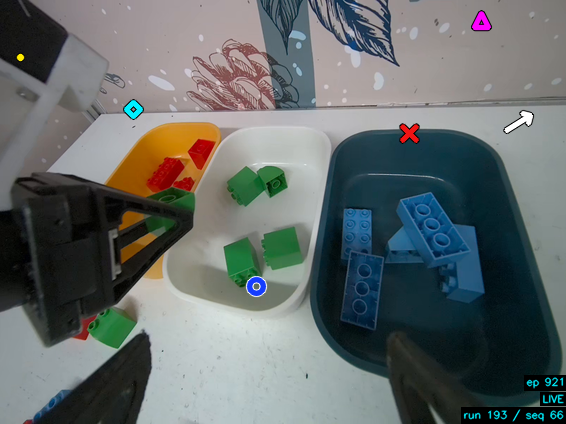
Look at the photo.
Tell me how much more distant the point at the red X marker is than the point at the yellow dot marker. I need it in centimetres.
19.1 centimetres
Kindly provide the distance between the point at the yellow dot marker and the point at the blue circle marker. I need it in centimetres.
25.5 centimetres
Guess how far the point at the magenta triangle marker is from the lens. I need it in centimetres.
34.1 centimetres
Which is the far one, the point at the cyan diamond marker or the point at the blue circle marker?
the point at the cyan diamond marker
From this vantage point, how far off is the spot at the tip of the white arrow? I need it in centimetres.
35.3 centimetres
